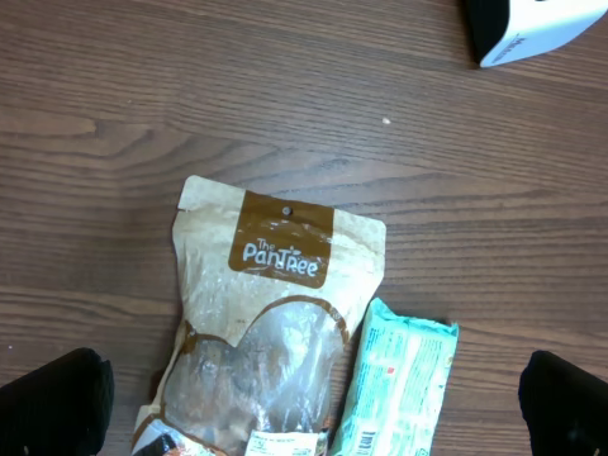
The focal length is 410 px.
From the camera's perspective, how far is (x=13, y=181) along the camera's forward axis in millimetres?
283

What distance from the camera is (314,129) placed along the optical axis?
318mm

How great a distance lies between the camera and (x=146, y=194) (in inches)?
11.72

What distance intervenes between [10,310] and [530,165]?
0.419 meters

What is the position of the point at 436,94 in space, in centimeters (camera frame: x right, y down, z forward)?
(10.8, -10.9, 33.6)

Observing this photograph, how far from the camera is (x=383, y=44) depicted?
328 mm

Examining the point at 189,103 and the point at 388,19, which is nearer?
the point at 189,103

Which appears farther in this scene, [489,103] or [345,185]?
[489,103]

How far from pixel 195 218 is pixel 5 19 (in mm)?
189

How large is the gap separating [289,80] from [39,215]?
205 millimetres

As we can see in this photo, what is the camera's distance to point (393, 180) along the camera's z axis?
0.330 meters

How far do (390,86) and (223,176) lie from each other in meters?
0.151

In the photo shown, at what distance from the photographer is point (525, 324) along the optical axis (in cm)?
35.1

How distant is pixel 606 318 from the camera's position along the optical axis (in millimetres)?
365

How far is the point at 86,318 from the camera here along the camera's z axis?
0.956 feet

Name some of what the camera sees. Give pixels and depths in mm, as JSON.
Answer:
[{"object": "brown Pan Tree pouch", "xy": [275, 324], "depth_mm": 284}, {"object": "teal packet", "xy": [400, 380], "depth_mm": 307}]

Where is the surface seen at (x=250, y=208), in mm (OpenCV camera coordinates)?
(-39, -14, 300)

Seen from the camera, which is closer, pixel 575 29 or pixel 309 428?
pixel 309 428
